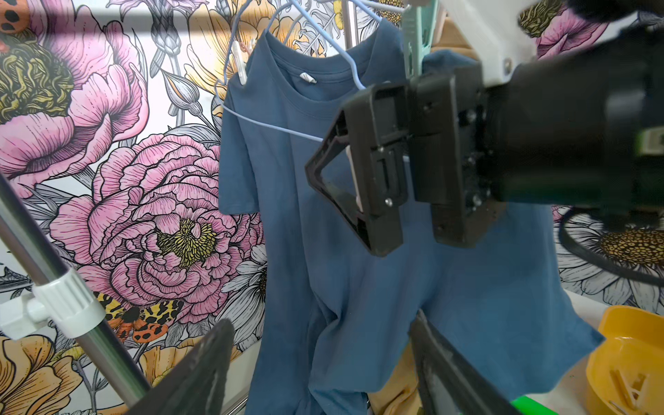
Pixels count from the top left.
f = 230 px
In this wrist-cam shot, is the slate blue t-shirt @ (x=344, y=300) on the left or the right side of the fingers?
A. right
B. left
=> A
Tell me how much farther the gripper must advance to line up with the slate blue t-shirt.
A. 18.7 centimetres
B. 12.8 centimetres
=> A
